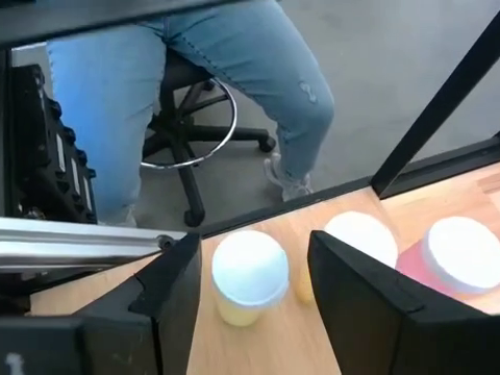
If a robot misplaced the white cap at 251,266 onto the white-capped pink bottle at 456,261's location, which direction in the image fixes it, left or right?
Left.
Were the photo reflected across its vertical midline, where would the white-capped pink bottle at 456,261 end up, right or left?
Left.
